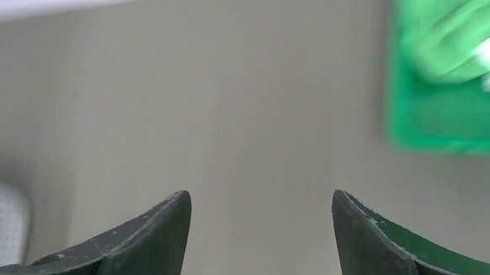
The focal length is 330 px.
### Distance between end-effector fingertips and the tray at pixel <455, 109>? Round it. Spell it out.
Eleven inches.

